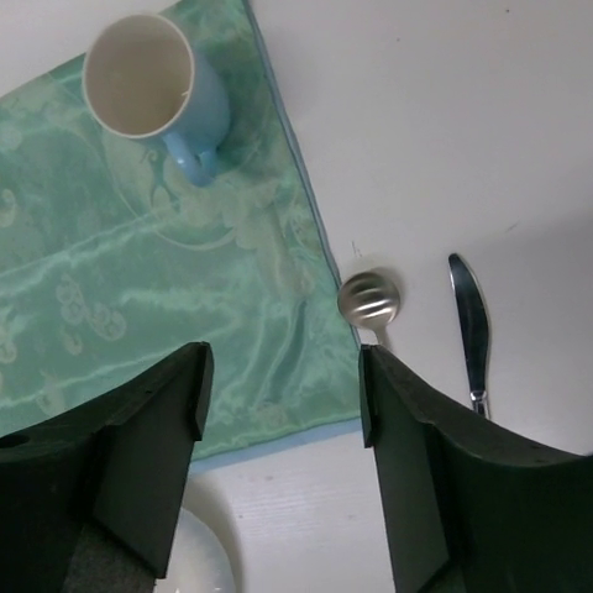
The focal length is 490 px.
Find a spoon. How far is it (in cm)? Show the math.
Location: (370, 299)
Edge pixels: (343, 283), (394, 317)
Apparent span = sqrt((394 - 343)^2 + (317 - 283)^2) = 61 px
Physical span: about 5.0 cm
Depth = focal length * physical span / apparent span = 490 * 5.0 / 61 = 40.2 cm
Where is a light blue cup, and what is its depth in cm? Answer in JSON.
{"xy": [152, 89], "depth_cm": 37.8}
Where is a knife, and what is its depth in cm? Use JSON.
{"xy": [473, 321], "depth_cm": 38.1}
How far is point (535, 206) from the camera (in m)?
0.37
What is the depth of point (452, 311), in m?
0.39
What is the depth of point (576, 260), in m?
0.36
